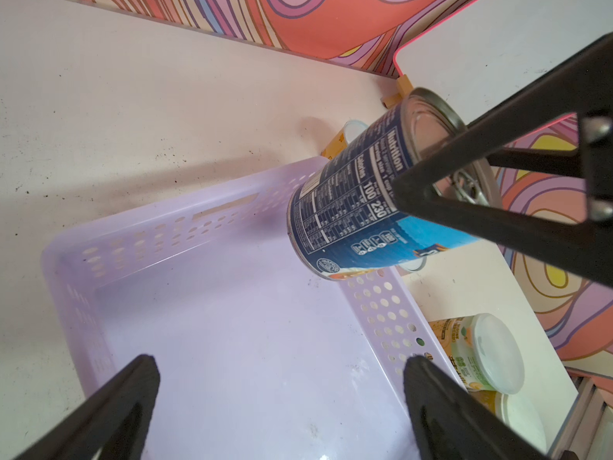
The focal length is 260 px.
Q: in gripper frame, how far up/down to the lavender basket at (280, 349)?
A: 13.8 cm down
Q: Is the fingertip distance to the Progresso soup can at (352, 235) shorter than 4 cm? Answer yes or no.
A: No
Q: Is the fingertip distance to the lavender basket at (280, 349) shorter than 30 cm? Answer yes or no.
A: Yes
